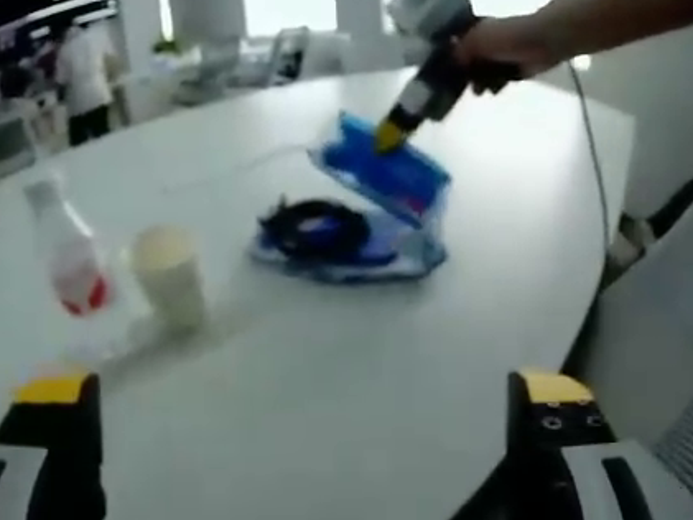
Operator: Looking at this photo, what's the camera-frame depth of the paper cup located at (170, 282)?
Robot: about 248 millimeters
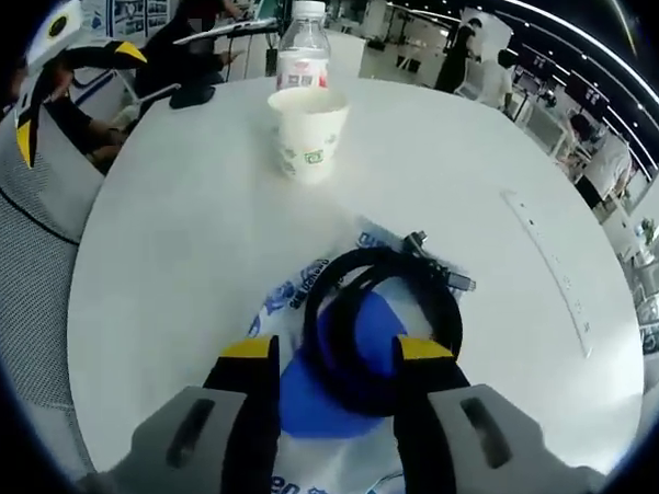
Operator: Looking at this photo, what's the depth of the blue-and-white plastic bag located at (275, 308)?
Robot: about 151 millimeters
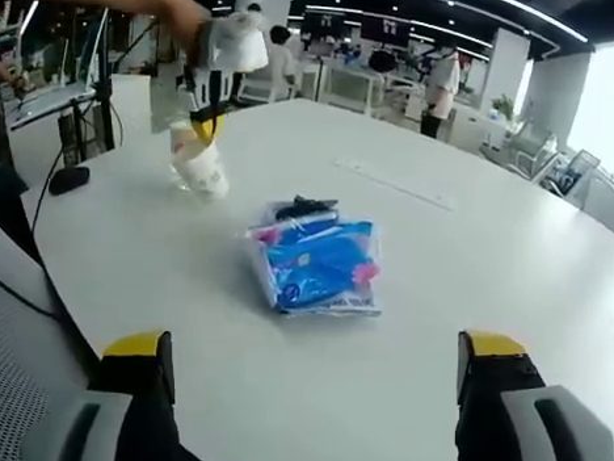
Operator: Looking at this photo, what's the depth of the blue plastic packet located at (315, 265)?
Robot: about 294 millimeters
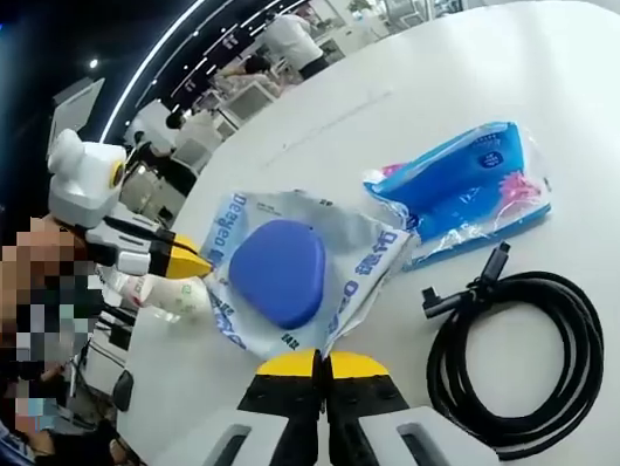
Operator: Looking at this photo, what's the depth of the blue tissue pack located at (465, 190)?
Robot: about 158 millimeters
